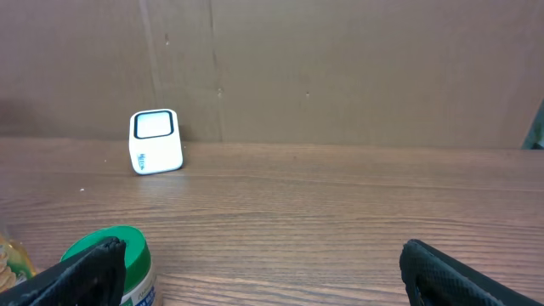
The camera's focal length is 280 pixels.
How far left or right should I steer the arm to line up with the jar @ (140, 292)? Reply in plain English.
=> Should be 4.3 inches left.
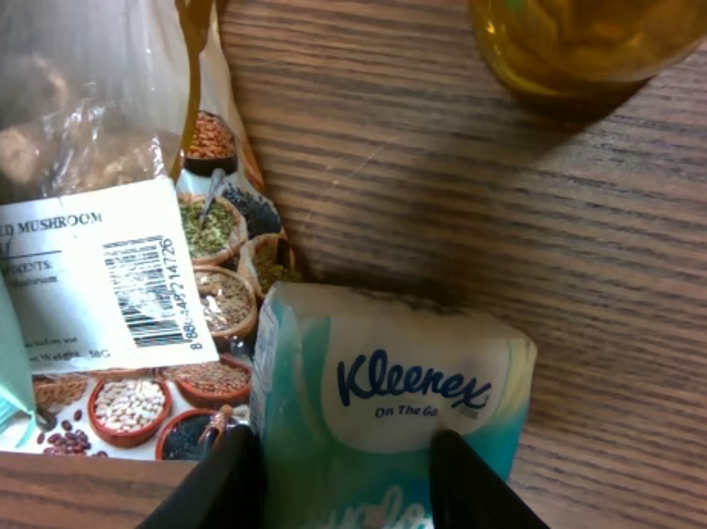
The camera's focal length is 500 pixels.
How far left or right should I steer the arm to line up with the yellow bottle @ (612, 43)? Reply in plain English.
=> Should be 1.6 inches right.
